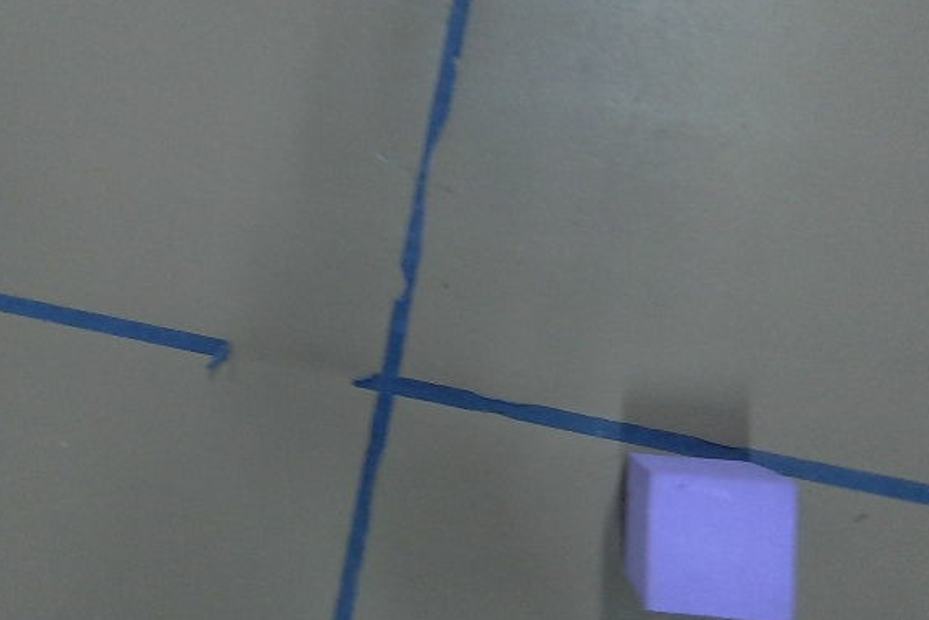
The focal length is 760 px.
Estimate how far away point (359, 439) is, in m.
0.41
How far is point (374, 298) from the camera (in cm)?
40.7
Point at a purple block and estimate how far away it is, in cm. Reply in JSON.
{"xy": [712, 523], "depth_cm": 32.7}
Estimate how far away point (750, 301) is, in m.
0.39
